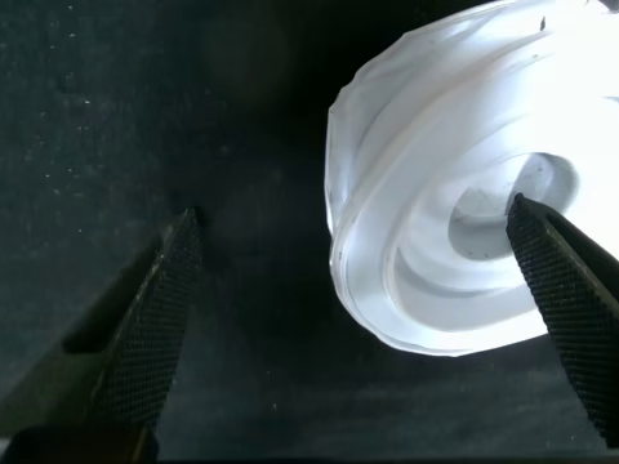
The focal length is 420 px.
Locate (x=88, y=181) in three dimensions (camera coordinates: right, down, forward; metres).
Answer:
(-0.059, -0.014, 0.113)

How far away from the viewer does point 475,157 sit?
87mm

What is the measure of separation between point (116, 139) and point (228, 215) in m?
0.037

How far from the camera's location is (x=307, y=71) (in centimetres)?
10.5

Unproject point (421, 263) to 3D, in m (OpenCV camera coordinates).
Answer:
(0.031, 0.009, 0.114)

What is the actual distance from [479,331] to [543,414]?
0.185 m

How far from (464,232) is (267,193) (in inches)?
2.33

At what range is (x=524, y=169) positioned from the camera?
0.372 feet

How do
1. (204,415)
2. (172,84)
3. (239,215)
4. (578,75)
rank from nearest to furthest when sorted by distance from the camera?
(578,75)
(172,84)
(239,215)
(204,415)

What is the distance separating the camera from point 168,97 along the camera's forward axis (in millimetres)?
103

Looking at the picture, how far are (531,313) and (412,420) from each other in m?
0.131

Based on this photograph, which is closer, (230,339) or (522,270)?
(522,270)

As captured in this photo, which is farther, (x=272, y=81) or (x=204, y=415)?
(x=204, y=415)

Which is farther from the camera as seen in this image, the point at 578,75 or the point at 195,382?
the point at 195,382

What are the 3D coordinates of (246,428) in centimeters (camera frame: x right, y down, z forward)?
(-3.1, 9.7, 20.6)

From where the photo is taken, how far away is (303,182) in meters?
0.125

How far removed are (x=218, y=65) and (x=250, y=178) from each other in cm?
3.2

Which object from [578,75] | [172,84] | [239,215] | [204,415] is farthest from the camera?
[204,415]

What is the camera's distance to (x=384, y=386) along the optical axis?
204 millimetres

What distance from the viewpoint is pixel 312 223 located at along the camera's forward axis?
135 mm

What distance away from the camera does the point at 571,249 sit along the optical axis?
9.5 cm

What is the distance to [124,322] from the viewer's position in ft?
0.261

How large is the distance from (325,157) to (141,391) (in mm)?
68
